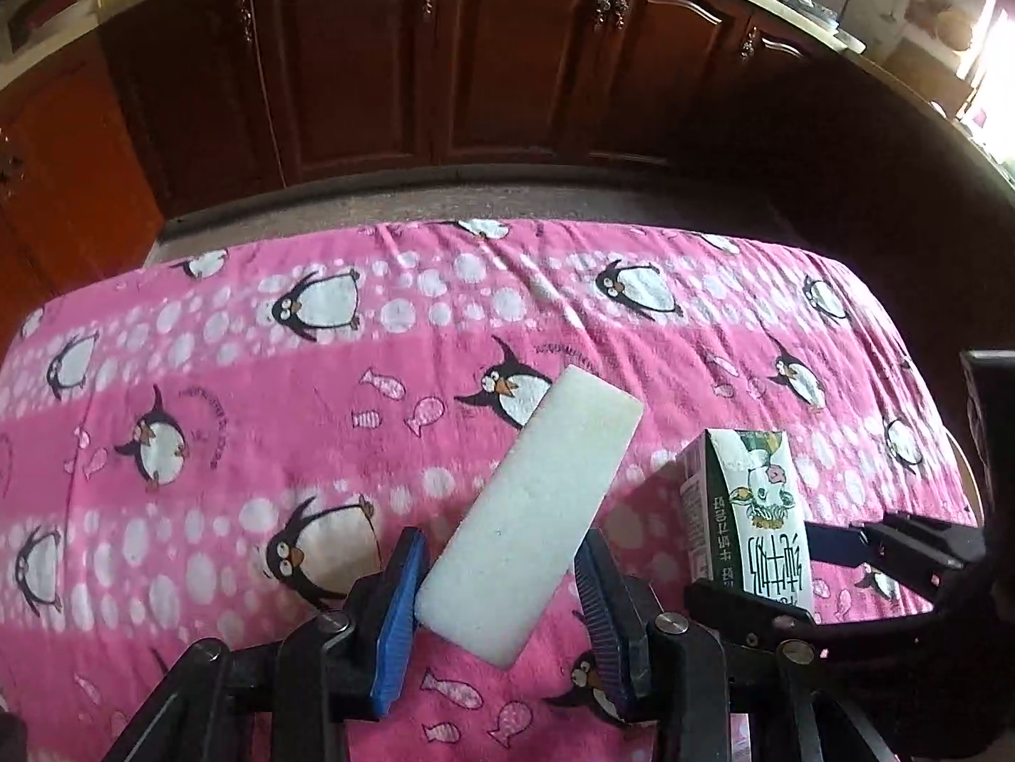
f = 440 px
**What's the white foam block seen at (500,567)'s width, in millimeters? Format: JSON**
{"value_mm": 28}

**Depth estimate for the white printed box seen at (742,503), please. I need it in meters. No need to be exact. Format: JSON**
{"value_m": 0.16}

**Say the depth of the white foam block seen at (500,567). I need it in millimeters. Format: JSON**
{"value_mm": 101}

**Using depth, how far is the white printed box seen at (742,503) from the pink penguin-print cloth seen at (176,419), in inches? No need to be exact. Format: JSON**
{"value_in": 11}

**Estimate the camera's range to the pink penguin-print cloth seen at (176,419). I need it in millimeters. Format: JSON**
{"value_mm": 183}

